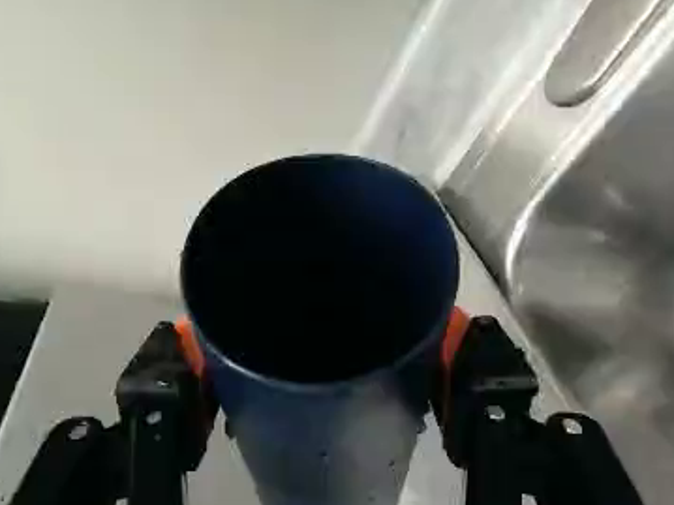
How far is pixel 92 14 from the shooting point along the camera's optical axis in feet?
1.127

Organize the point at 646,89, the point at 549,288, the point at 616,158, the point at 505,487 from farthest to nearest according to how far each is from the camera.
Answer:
the point at 549,288
the point at 616,158
the point at 646,89
the point at 505,487

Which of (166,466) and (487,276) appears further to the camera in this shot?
(487,276)

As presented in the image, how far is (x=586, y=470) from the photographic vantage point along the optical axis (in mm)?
113

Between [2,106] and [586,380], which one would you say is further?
[2,106]

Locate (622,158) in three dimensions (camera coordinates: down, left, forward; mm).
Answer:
(-69, -208, 332)

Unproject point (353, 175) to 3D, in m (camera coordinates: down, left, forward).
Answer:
(-0.024, -0.005, 0.137)

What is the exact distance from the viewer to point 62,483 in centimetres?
10.8

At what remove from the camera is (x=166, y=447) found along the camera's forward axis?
4.67 inches

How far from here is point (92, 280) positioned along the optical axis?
0.531 metres

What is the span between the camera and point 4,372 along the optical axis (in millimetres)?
370

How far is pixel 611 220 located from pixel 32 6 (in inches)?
19.11

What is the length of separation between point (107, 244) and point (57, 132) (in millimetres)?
141

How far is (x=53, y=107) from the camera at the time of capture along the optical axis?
38.7cm

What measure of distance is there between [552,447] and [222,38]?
37.7 cm

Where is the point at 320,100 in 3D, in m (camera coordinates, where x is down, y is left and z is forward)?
(-0.147, 0.016, 0.428)

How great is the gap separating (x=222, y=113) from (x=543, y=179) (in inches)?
11.32

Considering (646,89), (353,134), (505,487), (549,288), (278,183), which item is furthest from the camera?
(353,134)

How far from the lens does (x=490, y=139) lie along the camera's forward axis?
41.0cm

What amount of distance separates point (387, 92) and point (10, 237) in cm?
42.1

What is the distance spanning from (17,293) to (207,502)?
0.347 m

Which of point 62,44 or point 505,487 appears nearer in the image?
point 505,487

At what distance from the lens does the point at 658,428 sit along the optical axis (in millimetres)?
338
